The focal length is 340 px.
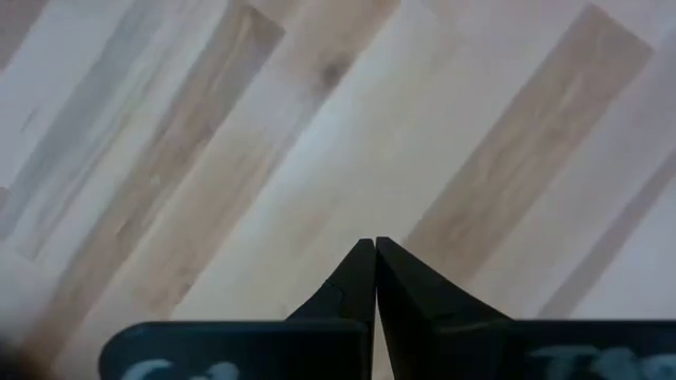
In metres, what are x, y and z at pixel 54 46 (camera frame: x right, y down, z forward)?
(-0.177, -0.091, 0.209)

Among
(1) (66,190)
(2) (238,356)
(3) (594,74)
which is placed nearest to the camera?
(2) (238,356)

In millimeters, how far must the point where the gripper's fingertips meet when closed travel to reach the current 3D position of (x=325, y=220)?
99

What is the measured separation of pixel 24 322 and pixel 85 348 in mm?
43

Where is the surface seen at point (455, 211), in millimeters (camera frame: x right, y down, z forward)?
(68, 11, 202)

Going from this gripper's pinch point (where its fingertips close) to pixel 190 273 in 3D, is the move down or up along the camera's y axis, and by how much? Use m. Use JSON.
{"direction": "down", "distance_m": 0.031}

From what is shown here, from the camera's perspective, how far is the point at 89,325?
21.8 cm

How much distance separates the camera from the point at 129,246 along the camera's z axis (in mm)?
214

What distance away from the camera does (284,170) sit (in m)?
0.206

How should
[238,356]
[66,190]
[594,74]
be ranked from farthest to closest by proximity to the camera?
[66,190]
[594,74]
[238,356]

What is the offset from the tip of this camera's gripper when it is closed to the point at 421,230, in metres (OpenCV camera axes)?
(0.038, 0.003, 0.095)

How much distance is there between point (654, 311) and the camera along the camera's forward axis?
199 mm

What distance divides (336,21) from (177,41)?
9.7 cm

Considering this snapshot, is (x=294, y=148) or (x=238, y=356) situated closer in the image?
(x=238, y=356)

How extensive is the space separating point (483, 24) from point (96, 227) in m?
0.266

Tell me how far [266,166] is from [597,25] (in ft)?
0.678

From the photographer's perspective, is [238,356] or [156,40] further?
[156,40]

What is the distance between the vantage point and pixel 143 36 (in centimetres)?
20.6

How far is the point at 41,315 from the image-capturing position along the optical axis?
21.9 centimetres

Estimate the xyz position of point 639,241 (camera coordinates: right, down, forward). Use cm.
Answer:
(17.4, 2.8, 19.7)

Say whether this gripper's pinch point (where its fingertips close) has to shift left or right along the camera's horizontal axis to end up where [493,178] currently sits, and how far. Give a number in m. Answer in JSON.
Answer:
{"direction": "right", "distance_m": 0.079}

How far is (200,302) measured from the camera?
21.4 cm

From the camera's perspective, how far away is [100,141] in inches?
8.31

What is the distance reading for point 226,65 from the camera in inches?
8.06

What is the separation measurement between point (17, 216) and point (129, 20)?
0.144 meters

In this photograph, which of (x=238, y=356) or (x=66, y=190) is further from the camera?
(x=66, y=190)

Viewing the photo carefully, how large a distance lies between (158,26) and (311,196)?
139 mm
